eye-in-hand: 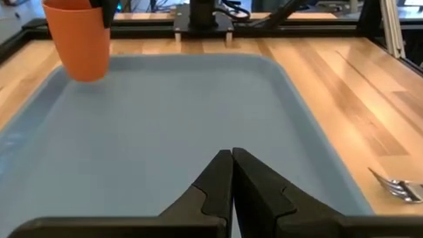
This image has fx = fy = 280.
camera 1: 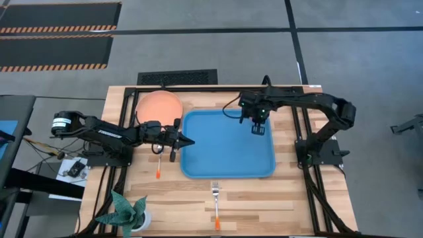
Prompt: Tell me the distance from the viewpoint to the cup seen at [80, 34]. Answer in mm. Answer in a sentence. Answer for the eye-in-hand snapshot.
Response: The distance between the lens and the cup seen at [80, 34] is 337 mm.

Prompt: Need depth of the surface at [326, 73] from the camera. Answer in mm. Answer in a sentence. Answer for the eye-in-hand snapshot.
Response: The distance from the camera to the surface at [326, 73] is 491 mm.

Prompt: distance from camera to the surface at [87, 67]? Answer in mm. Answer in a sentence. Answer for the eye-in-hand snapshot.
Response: The surface at [87, 67] has a depth from the camera of 370 mm.

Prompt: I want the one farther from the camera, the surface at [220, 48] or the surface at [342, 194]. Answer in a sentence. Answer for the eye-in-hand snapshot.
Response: When the surface at [220, 48] and the surface at [342, 194] are compared by camera distance, the farther is the surface at [220, 48].

